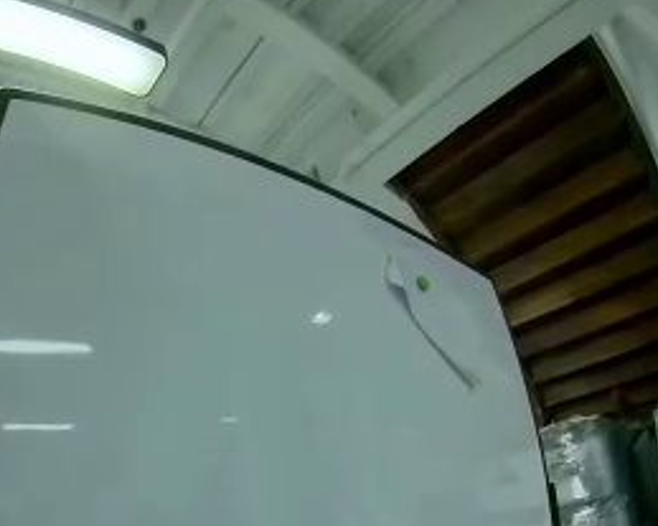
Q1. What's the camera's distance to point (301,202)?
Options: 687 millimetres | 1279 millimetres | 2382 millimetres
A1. 687 millimetres

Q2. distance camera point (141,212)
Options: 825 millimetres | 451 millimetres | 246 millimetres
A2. 451 millimetres

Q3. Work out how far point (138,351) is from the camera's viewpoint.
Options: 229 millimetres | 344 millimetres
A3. 344 millimetres

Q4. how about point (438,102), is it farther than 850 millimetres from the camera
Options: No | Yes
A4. Yes

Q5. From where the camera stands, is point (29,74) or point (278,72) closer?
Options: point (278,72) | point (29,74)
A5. point (29,74)

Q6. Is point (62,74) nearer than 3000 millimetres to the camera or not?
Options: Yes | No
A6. Yes

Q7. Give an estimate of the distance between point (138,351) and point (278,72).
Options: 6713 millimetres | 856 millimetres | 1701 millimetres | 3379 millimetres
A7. 1701 millimetres

